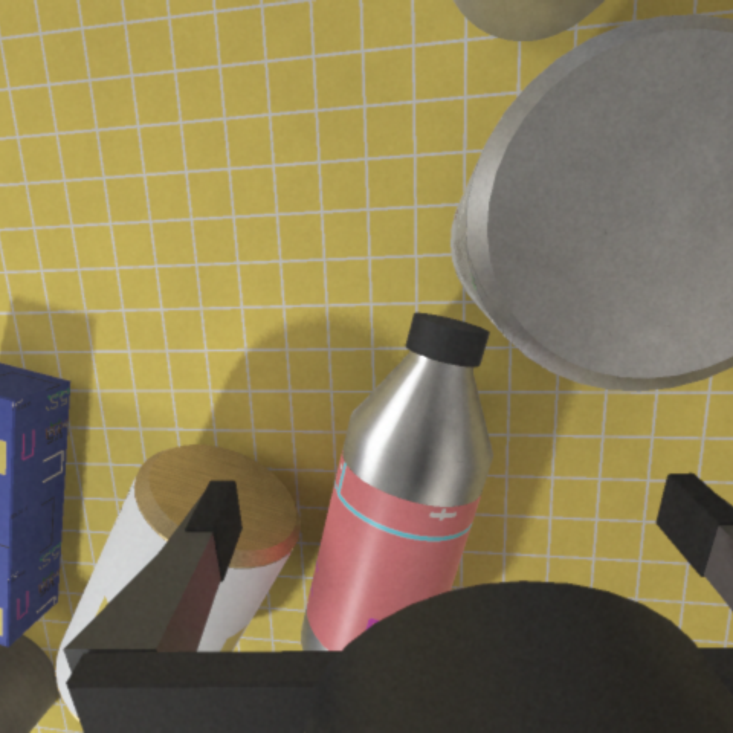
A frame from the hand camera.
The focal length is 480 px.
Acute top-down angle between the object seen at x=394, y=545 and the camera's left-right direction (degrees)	77
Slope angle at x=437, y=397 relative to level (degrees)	29
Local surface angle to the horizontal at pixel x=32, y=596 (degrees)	90
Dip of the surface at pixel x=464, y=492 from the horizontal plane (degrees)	43
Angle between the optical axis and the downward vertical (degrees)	15
